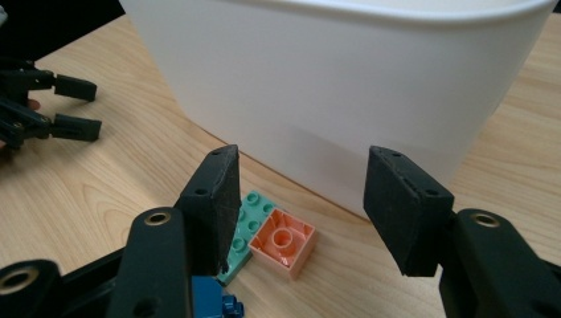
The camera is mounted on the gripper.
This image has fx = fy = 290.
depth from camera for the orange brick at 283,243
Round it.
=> 19 cm
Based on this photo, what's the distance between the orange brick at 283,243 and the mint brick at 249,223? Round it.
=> 3 cm
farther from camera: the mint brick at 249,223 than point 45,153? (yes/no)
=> No
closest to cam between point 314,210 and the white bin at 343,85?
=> The white bin at 343,85
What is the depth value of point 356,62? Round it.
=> 11 cm
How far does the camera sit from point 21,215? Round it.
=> 25 cm
